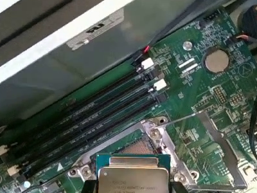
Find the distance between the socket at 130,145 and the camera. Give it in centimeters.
About 22.5 centimetres

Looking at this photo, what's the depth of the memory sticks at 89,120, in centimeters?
About 23.1 centimetres

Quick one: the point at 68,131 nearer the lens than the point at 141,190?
No

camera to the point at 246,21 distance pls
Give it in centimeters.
About 21.2 centimetres

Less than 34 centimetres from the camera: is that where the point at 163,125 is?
Yes

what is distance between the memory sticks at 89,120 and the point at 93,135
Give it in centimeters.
About 1.5 centimetres

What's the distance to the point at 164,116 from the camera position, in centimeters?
About 23.0 centimetres

